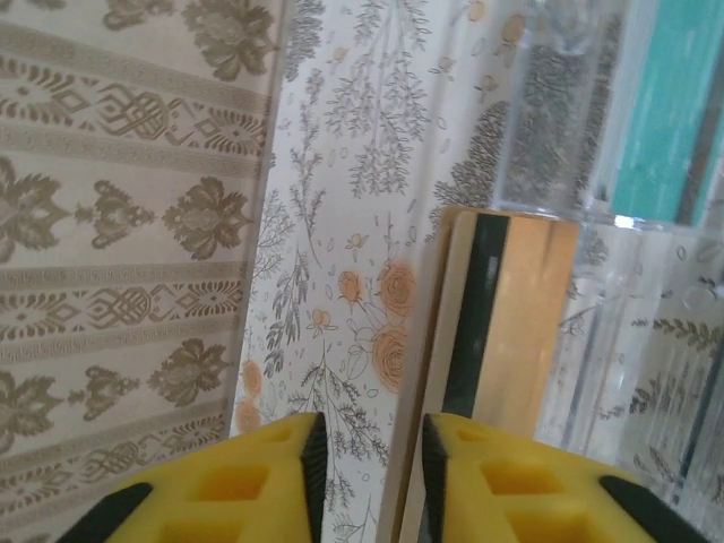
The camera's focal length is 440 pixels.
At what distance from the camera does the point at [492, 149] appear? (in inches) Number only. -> 8.3
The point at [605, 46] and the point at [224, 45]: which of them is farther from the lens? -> point at [224, 45]
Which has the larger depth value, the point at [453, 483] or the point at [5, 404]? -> point at [5, 404]
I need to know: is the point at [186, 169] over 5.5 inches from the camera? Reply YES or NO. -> YES
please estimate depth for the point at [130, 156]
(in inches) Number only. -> 11.9
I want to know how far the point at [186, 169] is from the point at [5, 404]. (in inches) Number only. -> 8.1
